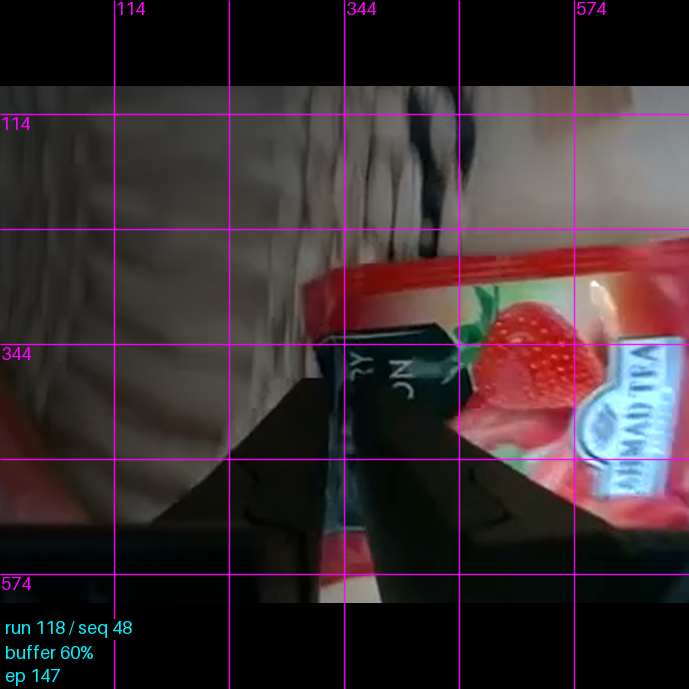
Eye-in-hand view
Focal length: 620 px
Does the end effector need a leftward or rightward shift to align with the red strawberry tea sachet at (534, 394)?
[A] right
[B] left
A

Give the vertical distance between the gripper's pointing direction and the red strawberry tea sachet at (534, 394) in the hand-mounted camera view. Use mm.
5 millimetres up

